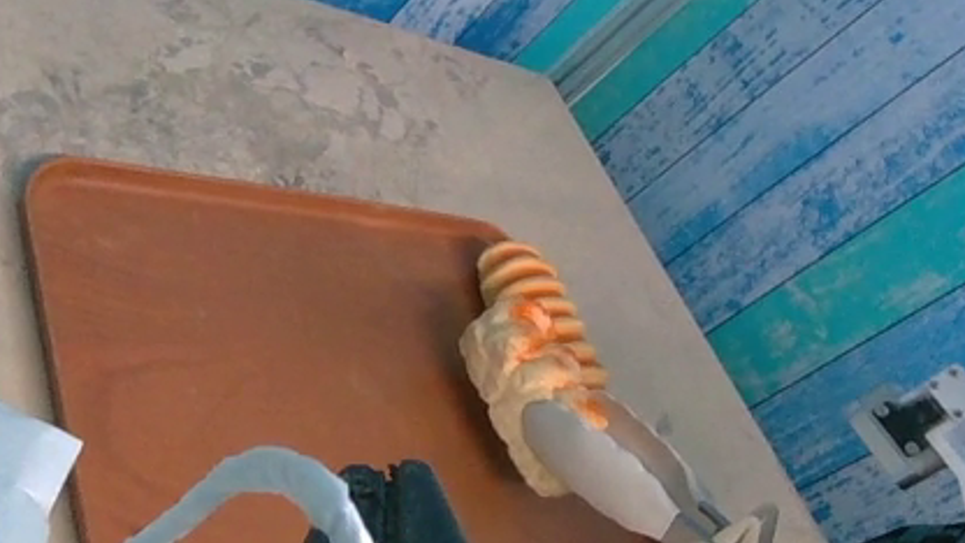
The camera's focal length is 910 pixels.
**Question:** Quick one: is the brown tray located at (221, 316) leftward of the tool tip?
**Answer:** yes

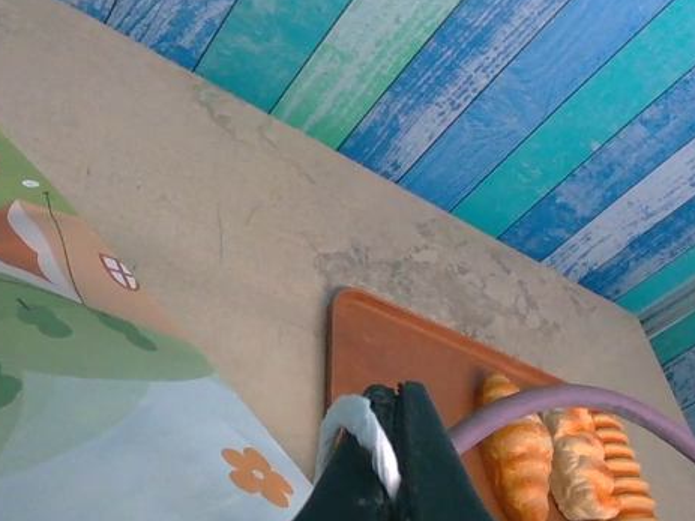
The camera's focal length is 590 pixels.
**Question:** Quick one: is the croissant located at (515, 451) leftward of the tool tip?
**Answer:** no

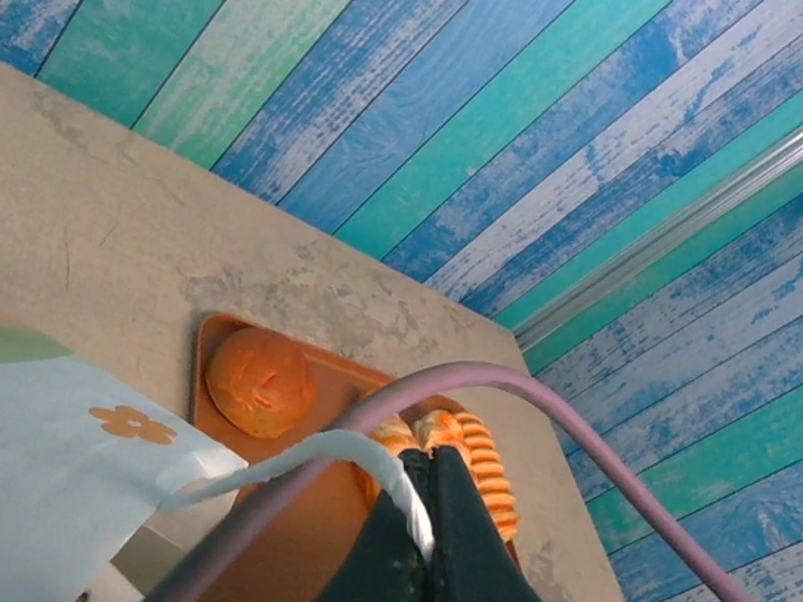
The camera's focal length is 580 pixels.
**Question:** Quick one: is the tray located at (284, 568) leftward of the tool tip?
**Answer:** yes

